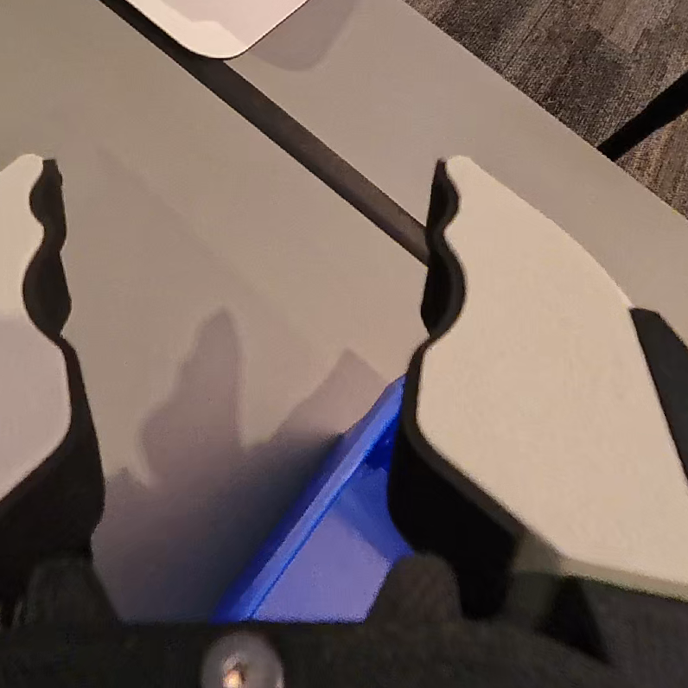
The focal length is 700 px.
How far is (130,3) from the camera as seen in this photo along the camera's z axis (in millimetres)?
367

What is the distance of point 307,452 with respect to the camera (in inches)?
13.06

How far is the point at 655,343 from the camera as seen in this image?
0.303 ft

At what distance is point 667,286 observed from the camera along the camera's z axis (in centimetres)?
46.9

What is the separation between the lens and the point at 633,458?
0.079 meters

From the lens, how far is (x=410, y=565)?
0.068 metres

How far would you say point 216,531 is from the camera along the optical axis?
30.4cm

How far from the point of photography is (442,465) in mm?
76
